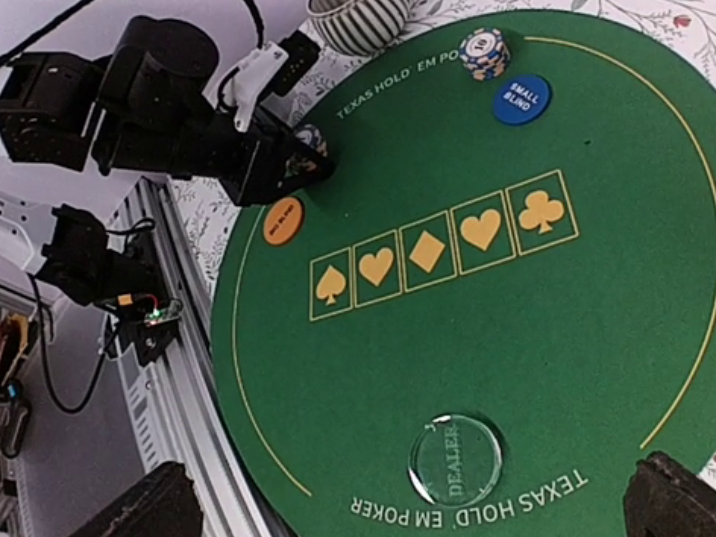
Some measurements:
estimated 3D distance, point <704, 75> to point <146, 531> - 40.3 cm
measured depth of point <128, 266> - 56.0 cm
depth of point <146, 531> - 8.2 cm
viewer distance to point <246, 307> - 48.2 cm
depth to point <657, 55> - 32.1 cm
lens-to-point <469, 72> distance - 42.5 cm
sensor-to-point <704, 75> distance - 29.5 cm
